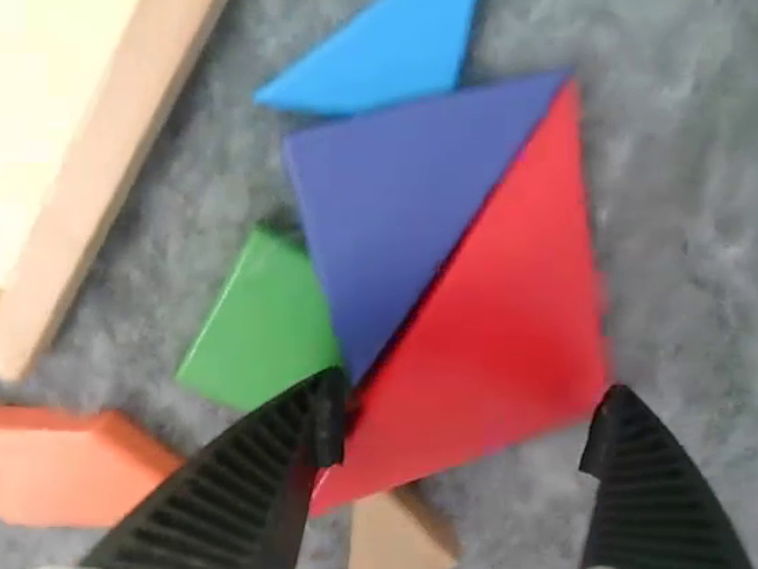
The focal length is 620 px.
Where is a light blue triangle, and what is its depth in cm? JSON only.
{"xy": [388, 48], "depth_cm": 10.3}
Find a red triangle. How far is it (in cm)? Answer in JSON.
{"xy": [496, 332], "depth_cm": 11.8}
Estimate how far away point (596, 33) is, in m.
0.110
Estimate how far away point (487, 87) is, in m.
0.104
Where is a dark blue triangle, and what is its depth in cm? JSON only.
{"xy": [403, 225], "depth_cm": 11.0}
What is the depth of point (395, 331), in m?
0.120
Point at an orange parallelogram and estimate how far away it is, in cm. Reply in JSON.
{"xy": [34, 463], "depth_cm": 12.9}
